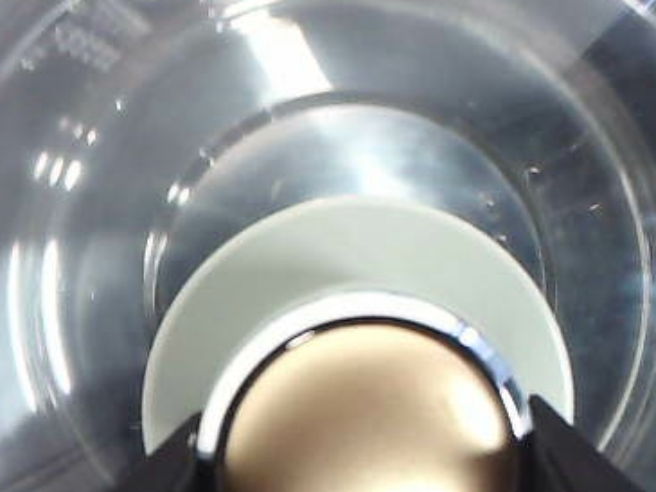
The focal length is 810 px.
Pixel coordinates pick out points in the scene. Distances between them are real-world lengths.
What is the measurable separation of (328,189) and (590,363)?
0.106 metres

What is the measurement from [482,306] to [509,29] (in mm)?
141

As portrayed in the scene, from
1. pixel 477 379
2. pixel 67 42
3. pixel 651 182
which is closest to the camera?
pixel 477 379

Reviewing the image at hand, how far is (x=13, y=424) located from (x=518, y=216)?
0.168 meters

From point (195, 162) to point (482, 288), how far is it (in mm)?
164

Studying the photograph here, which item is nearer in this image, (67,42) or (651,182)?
(67,42)

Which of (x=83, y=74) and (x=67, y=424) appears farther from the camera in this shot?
(x=67, y=424)

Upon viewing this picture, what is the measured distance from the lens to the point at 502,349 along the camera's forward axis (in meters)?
0.130

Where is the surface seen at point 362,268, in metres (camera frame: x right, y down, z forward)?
(0.005, 0.004, 0.128)

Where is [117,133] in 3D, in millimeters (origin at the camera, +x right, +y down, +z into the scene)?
(-63, -34, 249)

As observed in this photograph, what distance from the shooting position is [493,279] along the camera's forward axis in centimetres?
13.4

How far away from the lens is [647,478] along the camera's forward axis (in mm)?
235

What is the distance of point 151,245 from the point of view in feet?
0.904

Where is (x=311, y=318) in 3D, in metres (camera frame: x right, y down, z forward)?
(-0.002, 0.010, 0.109)

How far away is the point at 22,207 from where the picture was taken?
0.233 metres

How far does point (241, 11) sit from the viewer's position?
0.233 meters

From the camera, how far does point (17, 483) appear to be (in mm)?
225

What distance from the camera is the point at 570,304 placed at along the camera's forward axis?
0.271 metres

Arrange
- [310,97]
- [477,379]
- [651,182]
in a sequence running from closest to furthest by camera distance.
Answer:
1. [477,379]
2. [651,182]
3. [310,97]

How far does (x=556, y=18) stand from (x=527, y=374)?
12.9cm

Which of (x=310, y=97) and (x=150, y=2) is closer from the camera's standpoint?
(x=150, y=2)

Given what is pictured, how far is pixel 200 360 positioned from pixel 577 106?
171mm

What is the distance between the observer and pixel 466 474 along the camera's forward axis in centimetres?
10.9
